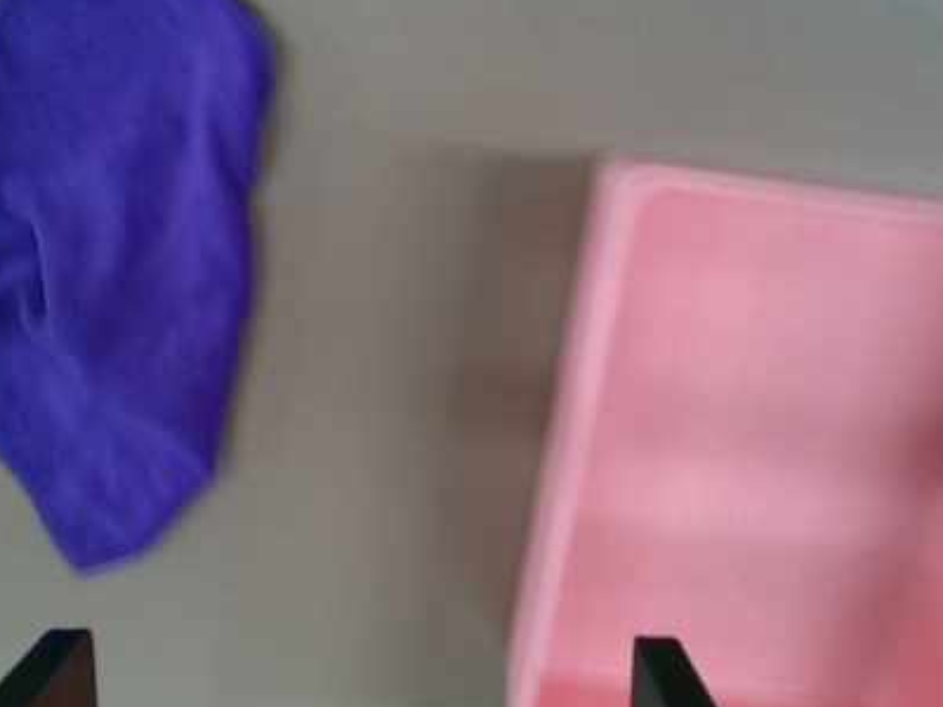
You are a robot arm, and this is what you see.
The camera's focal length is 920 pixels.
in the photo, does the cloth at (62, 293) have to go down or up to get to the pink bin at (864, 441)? down
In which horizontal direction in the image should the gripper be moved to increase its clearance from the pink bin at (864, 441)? left
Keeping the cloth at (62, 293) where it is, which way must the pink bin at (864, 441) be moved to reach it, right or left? left
